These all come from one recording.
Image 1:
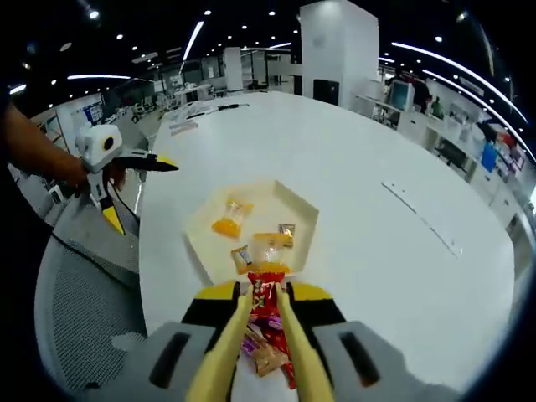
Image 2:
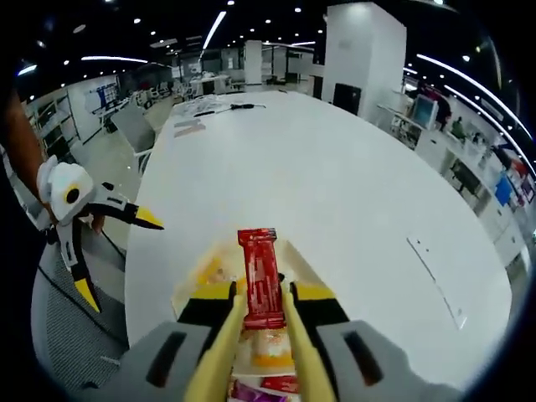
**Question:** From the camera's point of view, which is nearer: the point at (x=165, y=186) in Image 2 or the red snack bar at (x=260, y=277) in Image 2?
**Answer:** Looks like the red snack bar at (x=260, y=277) in Image 2.

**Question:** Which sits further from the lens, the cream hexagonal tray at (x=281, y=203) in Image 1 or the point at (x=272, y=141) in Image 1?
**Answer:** The point at (x=272, y=141) in Image 1 is the farther one.

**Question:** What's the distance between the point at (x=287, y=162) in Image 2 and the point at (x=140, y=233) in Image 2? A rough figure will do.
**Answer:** ~42 centimeters

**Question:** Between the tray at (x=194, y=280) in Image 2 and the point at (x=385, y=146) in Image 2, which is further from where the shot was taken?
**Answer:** The point at (x=385, y=146) in Image 2, by depth.

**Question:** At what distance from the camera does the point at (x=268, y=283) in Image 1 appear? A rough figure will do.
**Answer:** Estimated at 13 centimeters.

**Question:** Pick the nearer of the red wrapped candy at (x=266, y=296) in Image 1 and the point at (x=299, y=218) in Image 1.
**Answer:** The red wrapped candy at (x=266, y=296) in Image 1 is nearer the lens.

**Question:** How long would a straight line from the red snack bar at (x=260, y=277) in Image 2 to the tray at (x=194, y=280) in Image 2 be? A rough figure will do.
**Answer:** About 15 centimeters.

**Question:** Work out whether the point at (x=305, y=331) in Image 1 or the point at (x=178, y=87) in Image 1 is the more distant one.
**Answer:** I think the point at (x=178, y=87) in Image 1.

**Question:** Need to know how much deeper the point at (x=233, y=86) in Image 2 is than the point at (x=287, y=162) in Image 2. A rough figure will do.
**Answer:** Just about 410 centimeters.

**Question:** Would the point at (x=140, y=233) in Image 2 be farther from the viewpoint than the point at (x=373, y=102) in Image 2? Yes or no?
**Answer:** no

